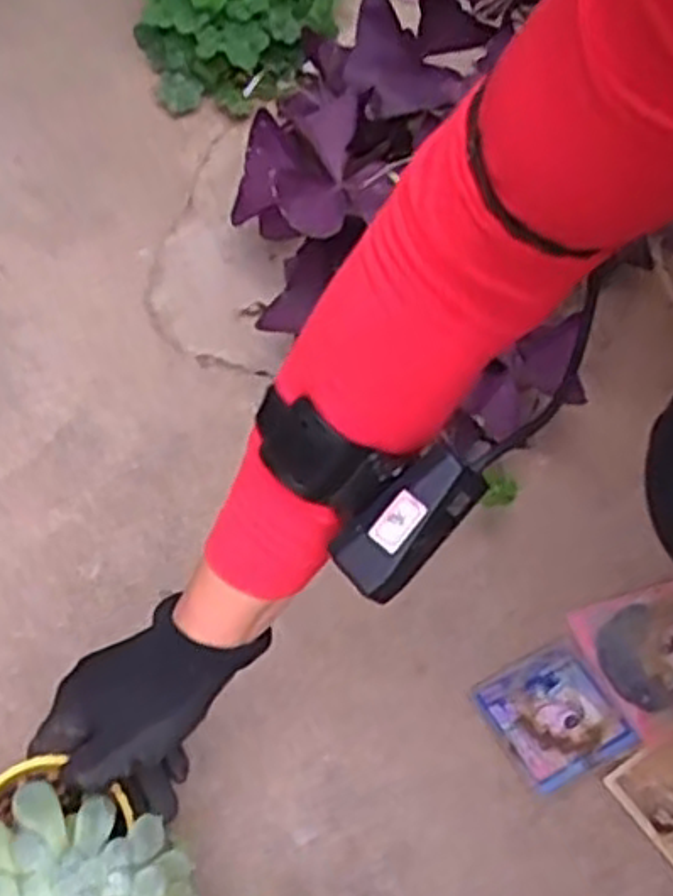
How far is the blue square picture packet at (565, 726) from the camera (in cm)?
65.1
